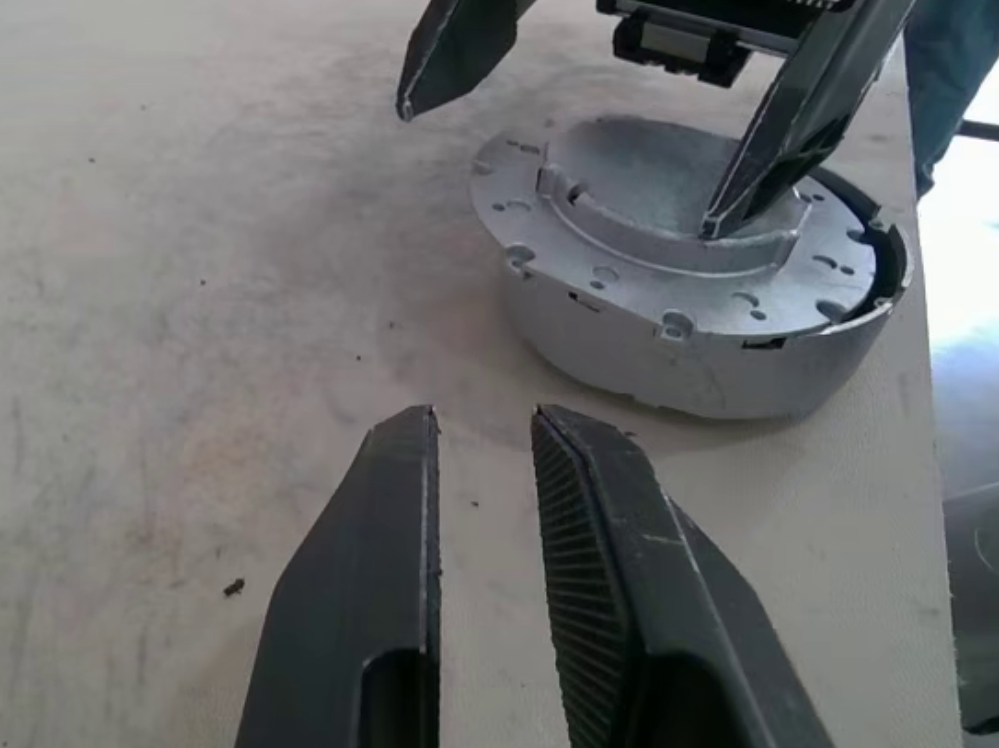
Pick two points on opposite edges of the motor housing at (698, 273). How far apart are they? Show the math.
Physical size ≈ 9.6 cm
Opposite edges: (471, 198), (878, 334)
Apparent size = sqrt((878 - 471)^2 + (334 - 198)^2) = 429 px
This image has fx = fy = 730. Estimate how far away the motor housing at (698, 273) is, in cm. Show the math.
Distance from the camera = focal length * physical size / apparent size = 730 * 9.6 / 429 = 16.3 cm
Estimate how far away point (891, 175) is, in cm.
25.1
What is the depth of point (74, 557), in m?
0.131
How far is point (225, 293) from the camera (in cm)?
18.8
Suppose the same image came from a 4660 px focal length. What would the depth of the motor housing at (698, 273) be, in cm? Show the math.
Distance from the camera = focal length * physical size / apparent size = 4660 * 9.6 / 429 = 104.3 cm
